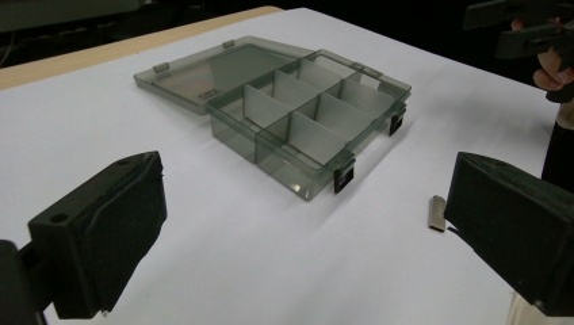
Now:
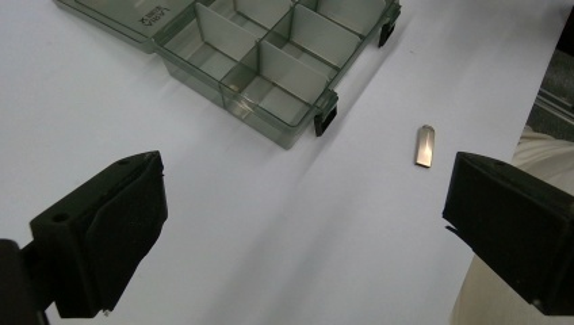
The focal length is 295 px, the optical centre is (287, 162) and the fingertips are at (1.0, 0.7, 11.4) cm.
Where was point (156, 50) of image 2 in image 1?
[209, 110]
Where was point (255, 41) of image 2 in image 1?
[288, 111]
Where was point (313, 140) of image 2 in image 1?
[331, 197]
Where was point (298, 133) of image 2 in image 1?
[319, 186]
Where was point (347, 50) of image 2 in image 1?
[362, 126]
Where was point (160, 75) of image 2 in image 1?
[204, 135]
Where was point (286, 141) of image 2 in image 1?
[307, 190]
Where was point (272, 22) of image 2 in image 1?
[302, 102]
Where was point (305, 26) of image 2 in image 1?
[328, 110]
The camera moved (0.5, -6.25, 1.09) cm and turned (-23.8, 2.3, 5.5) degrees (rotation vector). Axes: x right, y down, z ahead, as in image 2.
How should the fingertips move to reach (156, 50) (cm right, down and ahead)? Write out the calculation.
Same point in image 1: (209, 110)
Lens distortion: small
Corrected for the turn = (209, 110) rotated by (23.8, -2.3, -5.5) degrees = (169, -26)
Parallax in y = -26 - 50 = -76 px
Pixels from centre = -26 - 162 = -188 px
Depth = (focal length * move down - pixels from centre * move ahead) / parallax = (295 * (-6.25) - (-188) * 1.09) / (-76) = (-1843.75 - (-204.92)) / (-76) = -1638.83 / (-76) = 21.6 cm
Right of the camera = (x - centre x) * depth / focal length = (156 - 287) * 21.6 / 295 = -9.6 cm
Down from the camera = (y - centre y) * depth / focal length = (50 - 162) * 21.6 / 295 = -8.2 cm
From the fingertips = (right, down, depth) - fingertips = (-9.6, -8.2, 21.6) - (1.0, 0.7, 11.4) = (-10.6, -8.9, 10.2) cm
Between the fingers? no
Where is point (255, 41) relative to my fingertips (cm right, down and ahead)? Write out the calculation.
Same point in image 1: (288, 111)
Lens distortion: small
Corrected for the turn = (288, 111) rotated by (23.8, -2.3, -5.5) degrees = (263, -33)
Parallax in y = -33 - 41 = -74 px
Pixels from centre = -33 - 162 = -195 px
Depth = (focal length * move down - pixels from centre * move ahead) / parallax = (295 * (-6.25) - (-195) * 1.09) / (-74) = (-1843.75 - (-212.55)) / (-74) = -1631.2 / (-74) = 22.0 cm
Right of the camera = (x - centre x) * depth / focal length = (255 - 287) * 22.0 / 295 = -2.4 cm
Down from the camera = (y - centre y) * depth / focal length = (41 - 162) * 22.0 / 295 = -9.0 cm
From the fingertips = (right, down, depth) - fingertips = (-2.4, -9.0, 22.0) - (1.0, 0.7, 11.4) = (-3.4, -9.7, 10.6) cm
Between the fingers? no
